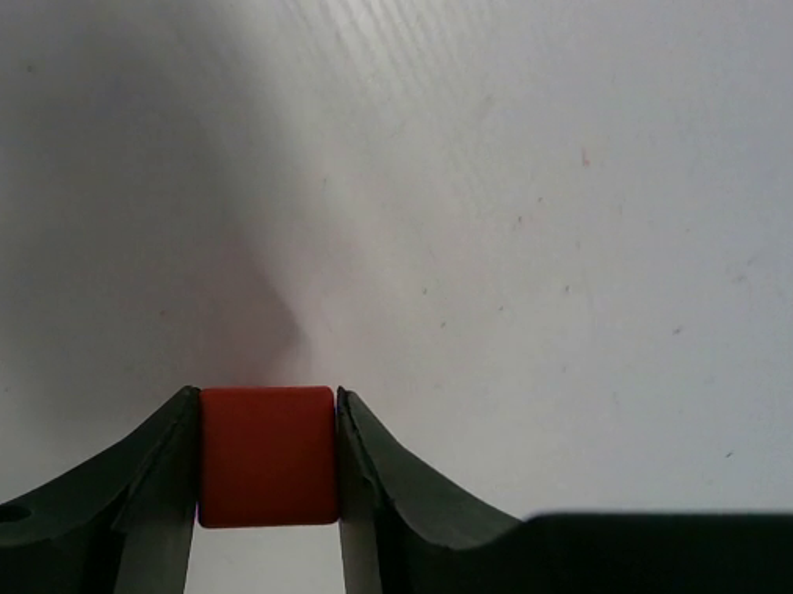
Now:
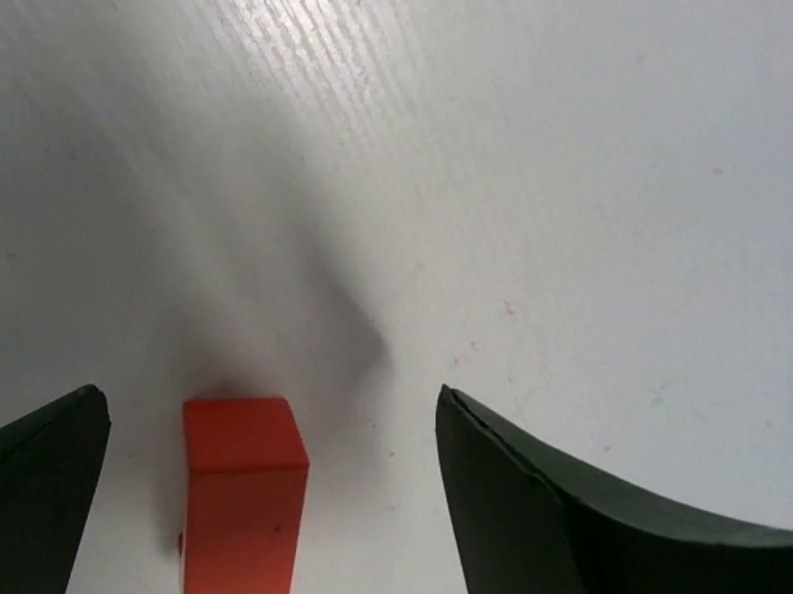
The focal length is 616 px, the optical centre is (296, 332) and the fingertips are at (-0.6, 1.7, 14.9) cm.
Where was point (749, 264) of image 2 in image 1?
out of view
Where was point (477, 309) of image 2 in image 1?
[548, 157]
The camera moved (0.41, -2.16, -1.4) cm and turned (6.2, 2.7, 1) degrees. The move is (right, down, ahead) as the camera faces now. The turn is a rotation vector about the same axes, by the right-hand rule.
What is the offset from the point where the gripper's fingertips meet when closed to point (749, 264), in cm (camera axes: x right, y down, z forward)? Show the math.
Same point in image 1: out of view, so can't triangulate
Estimated depth ≈ 19.0 cm
Right of the camera ≈ 14.2 cm
Down from the camera ≈ -2.1 cm
From the fingertips = (right, down, depth) - fingertips = (14.2, -2.1, 19.0) - (-0.6, 1.7, 14.9) = (14.8, -3.8, 4.1) cm
Is that point where the fingertips would close? no
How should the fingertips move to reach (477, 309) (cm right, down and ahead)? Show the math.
Same point in image 1: (548, 157)
Lens distortion: small
With the camera's turn undone = (548, 157) rotated by (-6.2, -2.7, -1) degrees = (507, 226)
Disparity in y = 226 - 309 = -83 px
Pixels from centre = 226 - 332 = -106 px
Depth = (focal length × move down - pixels from centre × move ahead) / disparity = (616 × (-2.16) - (-106) × (-1.4)) / (-83) = (-1330.56 - 148.4) / (-83) = -1478.96 / (-83) = 17.8 cm
Right of the camera = (x - centre x) × depth / focal length = (477 - 296) × 17.8 / 616 = 5.2 cm
Down from the camera = (y - centre y) × depth / focal length = (309 - 332) × 17.8 / 616 = -0.7 cm
From the fingertips = (right, down, depth) - fingertips = (5.2, -0.7, 17.8) - (-0.6, 1.7, 14.9) = (5.8, -2.4, 2.9) cm
Is that point where the fingertips would close? no
